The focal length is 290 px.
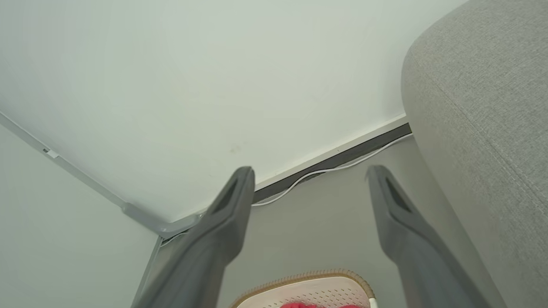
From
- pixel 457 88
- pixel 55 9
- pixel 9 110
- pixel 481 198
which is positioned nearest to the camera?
pixel 481 198

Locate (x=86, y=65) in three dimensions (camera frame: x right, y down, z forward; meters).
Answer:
(-0.382, -0.181, 0.618)

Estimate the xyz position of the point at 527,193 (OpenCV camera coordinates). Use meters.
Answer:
(0.177, 0.028, 0.184)

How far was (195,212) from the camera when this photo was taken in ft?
2.915

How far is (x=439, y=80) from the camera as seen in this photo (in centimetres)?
31.0

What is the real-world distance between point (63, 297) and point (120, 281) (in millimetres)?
129

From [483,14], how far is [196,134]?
0.600m

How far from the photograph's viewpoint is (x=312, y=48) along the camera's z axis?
1.868ft

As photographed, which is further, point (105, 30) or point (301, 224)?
point (301, 224)

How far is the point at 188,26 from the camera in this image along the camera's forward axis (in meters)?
0.557

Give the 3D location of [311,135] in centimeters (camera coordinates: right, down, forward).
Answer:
(9.3, -4.6, 70.4)

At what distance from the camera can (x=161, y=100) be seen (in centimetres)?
66.3

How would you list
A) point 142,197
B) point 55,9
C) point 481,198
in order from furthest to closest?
point 142,197
point 55,9
point 481,198

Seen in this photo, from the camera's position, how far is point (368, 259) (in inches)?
20.81

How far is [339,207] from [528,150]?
1.563ft

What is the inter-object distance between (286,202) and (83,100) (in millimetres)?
526

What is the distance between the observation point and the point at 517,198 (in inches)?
7.54

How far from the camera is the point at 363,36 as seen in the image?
54.7cm

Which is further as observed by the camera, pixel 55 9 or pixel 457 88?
pixel 55 9

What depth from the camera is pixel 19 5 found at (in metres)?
0.547

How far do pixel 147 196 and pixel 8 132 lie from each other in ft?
1.116

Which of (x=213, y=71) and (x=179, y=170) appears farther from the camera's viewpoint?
(x=179, y=170)

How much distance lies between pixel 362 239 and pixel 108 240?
63.1cm
